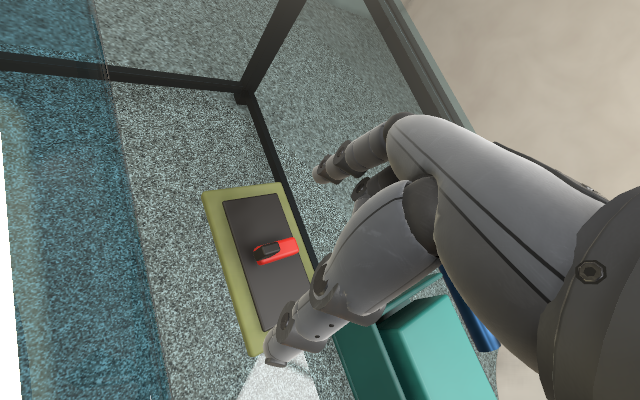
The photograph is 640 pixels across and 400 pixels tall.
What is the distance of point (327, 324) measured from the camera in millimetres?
114

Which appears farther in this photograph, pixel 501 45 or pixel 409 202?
pixel 501 45

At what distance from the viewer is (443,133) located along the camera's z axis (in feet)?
0.313

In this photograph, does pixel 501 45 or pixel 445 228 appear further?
pixel 501 45

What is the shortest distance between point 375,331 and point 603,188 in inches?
98.97

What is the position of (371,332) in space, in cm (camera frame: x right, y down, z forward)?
(3.8, 9.7, 21.1)

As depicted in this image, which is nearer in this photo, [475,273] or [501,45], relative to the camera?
[475,273]

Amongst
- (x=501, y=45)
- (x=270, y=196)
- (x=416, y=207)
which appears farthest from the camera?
(x=501, y=45)

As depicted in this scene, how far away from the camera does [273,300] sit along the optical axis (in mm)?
221

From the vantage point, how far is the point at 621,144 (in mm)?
1826

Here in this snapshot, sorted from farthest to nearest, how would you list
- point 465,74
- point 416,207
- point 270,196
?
1. point 465,74
2. point 270,196
3. point 416,207

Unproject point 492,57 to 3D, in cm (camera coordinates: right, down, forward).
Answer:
(136.3, -112.6, 228.7)

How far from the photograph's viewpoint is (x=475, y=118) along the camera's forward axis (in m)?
2.445

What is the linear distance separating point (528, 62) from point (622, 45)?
0.481 m

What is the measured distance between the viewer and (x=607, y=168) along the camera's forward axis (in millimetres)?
1889

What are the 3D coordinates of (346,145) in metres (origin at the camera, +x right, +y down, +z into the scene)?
(0.016, -0.032, 0.171)

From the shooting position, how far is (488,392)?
0.232 metres

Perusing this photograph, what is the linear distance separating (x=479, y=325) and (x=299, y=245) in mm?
242

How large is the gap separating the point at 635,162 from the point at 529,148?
565mm

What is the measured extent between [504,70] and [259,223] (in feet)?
8.817

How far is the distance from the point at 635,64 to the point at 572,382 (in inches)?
104.08

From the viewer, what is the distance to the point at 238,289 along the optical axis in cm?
21.3

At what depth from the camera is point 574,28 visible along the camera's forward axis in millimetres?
1911
